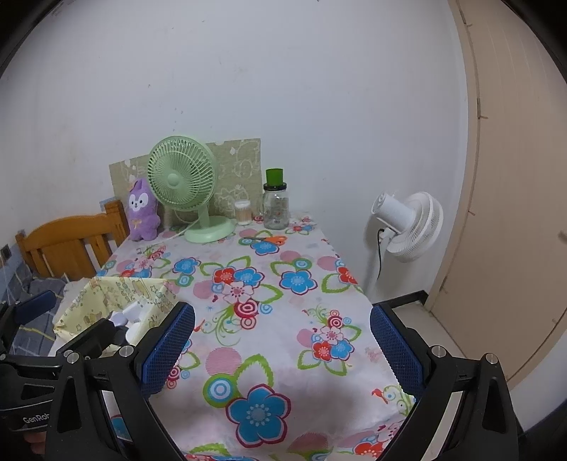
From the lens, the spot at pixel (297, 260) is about 21.2 inches away.
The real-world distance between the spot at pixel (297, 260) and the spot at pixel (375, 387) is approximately 13.9 inches.
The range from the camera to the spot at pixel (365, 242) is 37.6 inches.
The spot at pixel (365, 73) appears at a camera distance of 23.4 inches.
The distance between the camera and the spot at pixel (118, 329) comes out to 11.5 inches.
